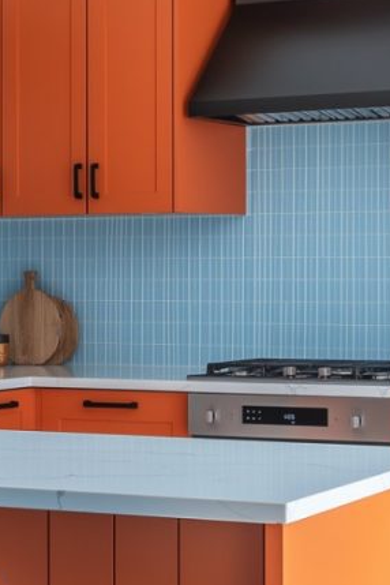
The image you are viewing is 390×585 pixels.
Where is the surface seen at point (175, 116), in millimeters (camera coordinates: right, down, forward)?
(-64, -576, 4870)

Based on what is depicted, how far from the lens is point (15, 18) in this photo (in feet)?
16.9

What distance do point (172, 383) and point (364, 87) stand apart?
3.58 ft

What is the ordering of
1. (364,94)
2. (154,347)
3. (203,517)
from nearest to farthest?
1. (203,517)
2. (364,94)
3. (154,347)

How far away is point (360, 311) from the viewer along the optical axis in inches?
200

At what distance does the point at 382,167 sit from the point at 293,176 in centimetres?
34

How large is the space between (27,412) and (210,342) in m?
0.78

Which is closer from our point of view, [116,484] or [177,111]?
[116,484]

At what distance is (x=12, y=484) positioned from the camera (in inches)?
83.5

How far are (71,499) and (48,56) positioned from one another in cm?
324

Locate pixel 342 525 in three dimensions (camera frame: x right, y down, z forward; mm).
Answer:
(219, 344, 2201)

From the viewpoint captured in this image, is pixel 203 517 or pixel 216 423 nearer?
pixel 203 517

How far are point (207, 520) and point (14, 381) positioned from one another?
2.80 meters

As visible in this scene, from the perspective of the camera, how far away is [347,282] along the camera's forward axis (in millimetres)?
5112

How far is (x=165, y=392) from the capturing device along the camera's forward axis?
184 inches

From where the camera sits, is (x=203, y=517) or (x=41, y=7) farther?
(x=41, y=7)

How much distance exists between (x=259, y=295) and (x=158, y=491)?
325cm

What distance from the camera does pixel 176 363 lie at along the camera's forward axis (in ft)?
17.7

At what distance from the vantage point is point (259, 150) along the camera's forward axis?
17.3ft

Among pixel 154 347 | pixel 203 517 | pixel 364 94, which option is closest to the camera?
pixel 203 517

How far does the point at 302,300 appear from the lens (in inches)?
204

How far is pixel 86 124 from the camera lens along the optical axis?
5040 millimetres

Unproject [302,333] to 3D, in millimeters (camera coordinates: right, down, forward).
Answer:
(373, 142, 5189)
